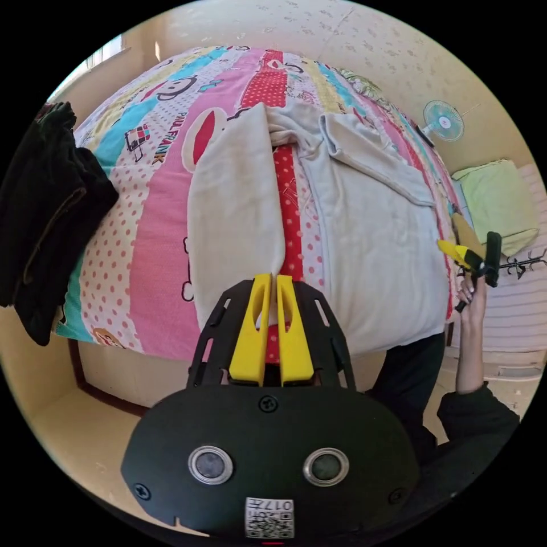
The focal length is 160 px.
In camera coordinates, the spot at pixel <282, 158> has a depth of 8.3 in.
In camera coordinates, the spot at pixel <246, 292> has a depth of 4.1 in.
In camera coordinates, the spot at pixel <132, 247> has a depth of 5.8 in.
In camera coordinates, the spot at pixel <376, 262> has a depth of 9.1 in.
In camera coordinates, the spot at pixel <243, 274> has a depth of 6.6 in.
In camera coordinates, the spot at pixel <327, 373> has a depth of 2.4 in.
